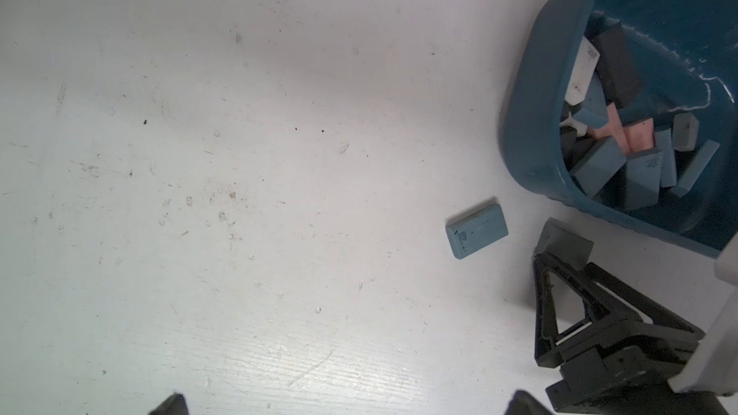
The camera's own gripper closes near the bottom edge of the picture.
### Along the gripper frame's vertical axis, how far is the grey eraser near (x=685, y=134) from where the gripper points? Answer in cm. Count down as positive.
-3.5

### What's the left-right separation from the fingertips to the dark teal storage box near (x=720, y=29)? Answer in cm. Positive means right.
27.2

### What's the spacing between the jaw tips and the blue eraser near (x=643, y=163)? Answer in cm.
29.3

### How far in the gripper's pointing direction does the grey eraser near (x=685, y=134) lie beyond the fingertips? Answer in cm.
19.3

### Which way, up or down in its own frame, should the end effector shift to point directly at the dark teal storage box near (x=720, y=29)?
up

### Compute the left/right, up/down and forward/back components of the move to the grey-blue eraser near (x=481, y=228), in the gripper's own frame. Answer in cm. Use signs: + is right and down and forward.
10.0, 2.3, 15.7

